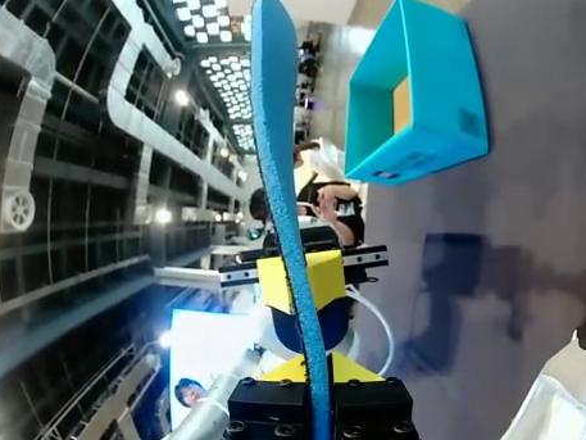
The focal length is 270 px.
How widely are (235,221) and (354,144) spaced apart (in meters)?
7.633

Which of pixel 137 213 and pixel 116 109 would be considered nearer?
pixel 116 109

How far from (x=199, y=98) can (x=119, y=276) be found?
559.1 centimetres

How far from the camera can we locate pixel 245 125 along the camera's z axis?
25.928 ft

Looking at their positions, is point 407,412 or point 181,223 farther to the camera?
point 181,223

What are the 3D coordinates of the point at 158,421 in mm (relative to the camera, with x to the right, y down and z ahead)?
(-3761, 5032, 4947)

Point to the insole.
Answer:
[275,130]

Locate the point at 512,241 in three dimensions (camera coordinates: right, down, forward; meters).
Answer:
(0.285, 0.019, 0.268)

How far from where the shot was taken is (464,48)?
330 millimetres

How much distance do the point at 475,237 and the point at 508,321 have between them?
14.4cm

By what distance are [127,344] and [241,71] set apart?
7903 millimetres

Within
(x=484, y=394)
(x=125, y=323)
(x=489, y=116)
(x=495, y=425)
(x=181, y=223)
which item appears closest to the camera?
(x=495, y=425)

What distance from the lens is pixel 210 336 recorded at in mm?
1771

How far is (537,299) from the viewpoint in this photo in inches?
8.17

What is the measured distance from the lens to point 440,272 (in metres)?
0.436

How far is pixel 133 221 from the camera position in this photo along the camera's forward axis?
603.6 cm

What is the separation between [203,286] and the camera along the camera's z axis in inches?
260.03

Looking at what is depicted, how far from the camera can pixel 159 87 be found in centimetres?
602.4
